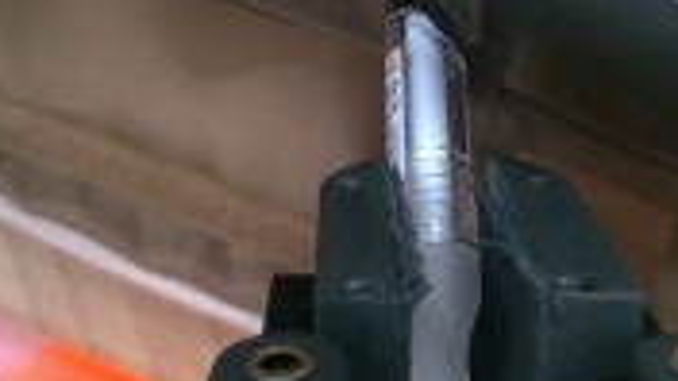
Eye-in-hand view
The camera is separated from the point at (x=564, y=75) by 13.7cm.
The point at (x=448, y=248) lies at roughly 9.5cm from the camera.
The photo places the point at (x=525, y=94) at a depth of 13.6cm.
From the camera's viewpoint, the closer of the point at (x=175, y=152) and the point at (x=387, y=163) is the point at (x=387, y=163).
The depth of the point at (x=552, y=379) is 6.7cm.
The distance between the lens and the point at (x=495, y=90) is 13.6cm.
A string stretched from the point at (x=175, y=152) to the point at (x=495, y=90) would measure 5.3cm.
The segment joining the point at (x=564, y=75) and the point at (x=448, y=248) has a length of 5.5cm.
